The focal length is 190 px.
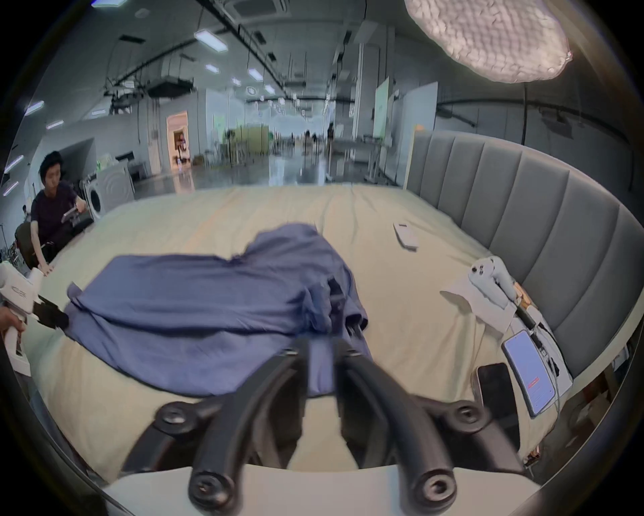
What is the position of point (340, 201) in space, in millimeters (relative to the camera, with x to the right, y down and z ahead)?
(72, -220, 710)

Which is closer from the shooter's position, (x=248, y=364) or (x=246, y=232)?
(x=248, y=364)

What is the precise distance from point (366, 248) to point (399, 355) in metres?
0.266

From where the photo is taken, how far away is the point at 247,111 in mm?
5047

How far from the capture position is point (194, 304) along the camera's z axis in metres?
0.272

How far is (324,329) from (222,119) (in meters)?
7.596

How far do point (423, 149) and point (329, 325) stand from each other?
3.015 ft

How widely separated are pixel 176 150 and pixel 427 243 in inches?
317.88

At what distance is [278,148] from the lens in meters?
5.857

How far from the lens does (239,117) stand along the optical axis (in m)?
5.088

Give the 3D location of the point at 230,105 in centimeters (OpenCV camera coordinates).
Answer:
(-319.5, -529.8, 471.3)

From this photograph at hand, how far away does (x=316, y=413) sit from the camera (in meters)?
0.164

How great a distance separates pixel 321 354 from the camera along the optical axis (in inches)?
8.36

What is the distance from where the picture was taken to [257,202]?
67.6 cm

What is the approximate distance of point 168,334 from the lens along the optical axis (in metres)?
0.216

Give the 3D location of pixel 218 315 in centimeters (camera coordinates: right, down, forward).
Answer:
(-16.3, 8.9, 26.2)

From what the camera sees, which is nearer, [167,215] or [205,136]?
[167,215]

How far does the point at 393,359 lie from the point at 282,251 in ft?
0.939

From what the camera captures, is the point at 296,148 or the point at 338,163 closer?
the point at 338,163

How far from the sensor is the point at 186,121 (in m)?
4.373

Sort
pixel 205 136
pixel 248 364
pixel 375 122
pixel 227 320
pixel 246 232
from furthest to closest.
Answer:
1. pixel 205 136
2. pixel 375 122
3. pixel 246 232
4. pixel 227 320
5. pixel 248 364

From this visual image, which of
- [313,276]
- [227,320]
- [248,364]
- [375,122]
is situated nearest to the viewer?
[248,364]

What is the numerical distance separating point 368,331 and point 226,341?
20.4cm
